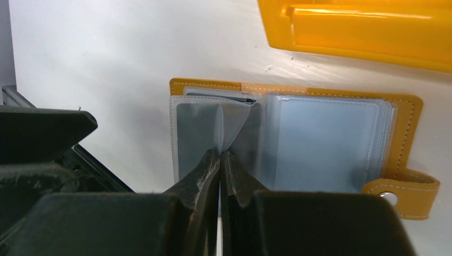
- Which way to the card holder seen at (413, 186) from the tool tip, left or right? Answer in JSON.
- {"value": "right"}
